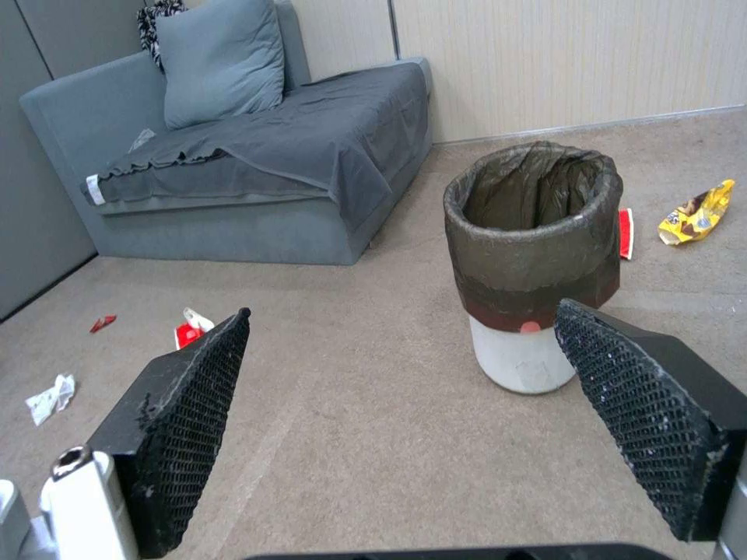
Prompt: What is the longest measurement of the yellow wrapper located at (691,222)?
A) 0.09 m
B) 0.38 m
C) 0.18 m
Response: C

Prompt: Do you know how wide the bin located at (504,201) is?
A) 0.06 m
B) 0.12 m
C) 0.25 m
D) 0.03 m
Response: C

